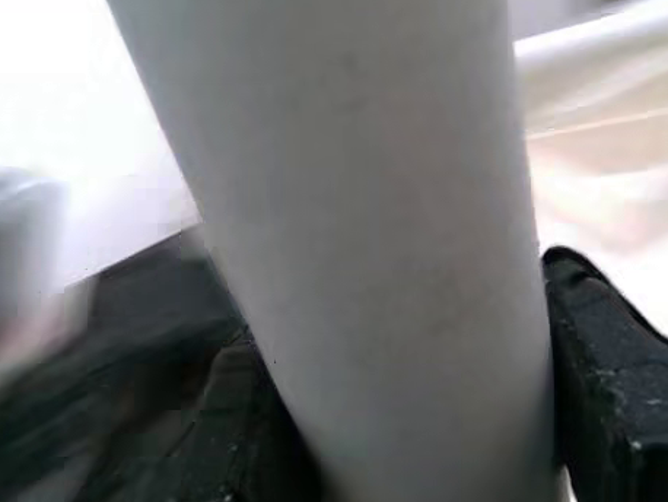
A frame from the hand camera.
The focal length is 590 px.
Operator: Work out how far the spot at (538,301) is from the camera's viewpoint. Report lengths in cm.
Robot: 6.5cm
Operator: Report the depth value at the spot at (444,390). Report lengths in cm.
Robot: 6.0cm
Operator: How far is the spot at (260,377) from me, looking through this camera? Report lengths in cm.
Robot: 7.1cm
Operator: If you measured straight from the spot at (518,353) to the spot at (444,390) with a ruler, what would you get? Report lengths in cm.
Robot: 1.0cm
Operator: depth from camera for the spot at (515,445)
Report lengths in cm.
Robot: 6.7cm
Operator: Where along the depth axis is the spot at (566,269), counting from the camera? Report lengths in cm.
Robot: 7.7cm
Operator: Has the spot at (518,353) got more than 8.4cm of space between it and the camera? Yes or no?
Robot: No
Operator: Please report the distance between the lens and the spot at (315,450). Report lengths in cm.
Robot: 7.1cm
